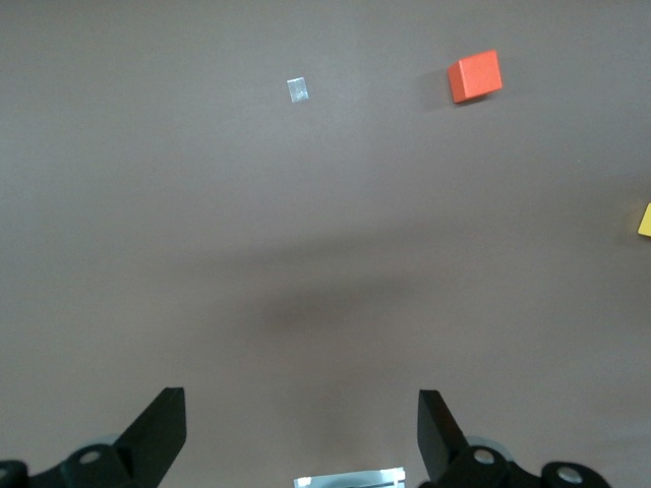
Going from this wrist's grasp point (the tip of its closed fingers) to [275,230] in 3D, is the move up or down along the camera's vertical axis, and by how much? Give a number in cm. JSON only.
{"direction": "up", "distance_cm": 8.9}

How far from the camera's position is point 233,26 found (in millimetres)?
530

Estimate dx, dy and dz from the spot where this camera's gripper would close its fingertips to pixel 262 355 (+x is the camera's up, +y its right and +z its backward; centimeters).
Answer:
(-11.1, -9.6, -47.2)

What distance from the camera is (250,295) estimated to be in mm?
614

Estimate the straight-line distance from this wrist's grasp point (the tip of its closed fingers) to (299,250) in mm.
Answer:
441

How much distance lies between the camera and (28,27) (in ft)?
1.716

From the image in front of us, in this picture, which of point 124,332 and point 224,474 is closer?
point 124,332

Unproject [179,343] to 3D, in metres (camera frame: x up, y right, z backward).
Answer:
(-0.152, -0.239, -0.628)

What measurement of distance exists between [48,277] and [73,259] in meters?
0.050

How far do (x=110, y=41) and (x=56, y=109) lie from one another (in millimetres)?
122

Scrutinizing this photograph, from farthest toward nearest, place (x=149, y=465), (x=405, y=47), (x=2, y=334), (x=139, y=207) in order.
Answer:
(x=2, y=334), (x=139, y=207), (x=405, y=47), (x=149, y=465)

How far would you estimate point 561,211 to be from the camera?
598 millimetres

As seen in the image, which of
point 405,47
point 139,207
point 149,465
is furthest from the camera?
point 139,207

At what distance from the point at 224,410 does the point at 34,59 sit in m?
0.587

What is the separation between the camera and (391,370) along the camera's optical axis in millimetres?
649

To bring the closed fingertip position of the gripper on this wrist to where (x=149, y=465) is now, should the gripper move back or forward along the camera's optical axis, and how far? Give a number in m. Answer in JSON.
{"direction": "back", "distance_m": 0.045}

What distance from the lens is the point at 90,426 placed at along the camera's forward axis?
0.657 metres

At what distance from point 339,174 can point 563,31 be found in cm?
36.8

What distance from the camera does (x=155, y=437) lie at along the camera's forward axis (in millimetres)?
122

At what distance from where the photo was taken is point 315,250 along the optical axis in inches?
23.66

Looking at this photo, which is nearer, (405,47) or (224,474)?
(405,47)

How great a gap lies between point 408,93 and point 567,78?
228 mm

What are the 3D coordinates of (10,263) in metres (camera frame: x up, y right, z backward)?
(-0.023, -0.483, -0.593)

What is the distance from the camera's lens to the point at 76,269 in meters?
0.598

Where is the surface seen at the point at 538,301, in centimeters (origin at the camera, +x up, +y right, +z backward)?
(-8.5, 33.7, -63.0)

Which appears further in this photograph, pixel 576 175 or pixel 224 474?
pixel 224 474

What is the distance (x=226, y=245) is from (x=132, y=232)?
0.461 feet
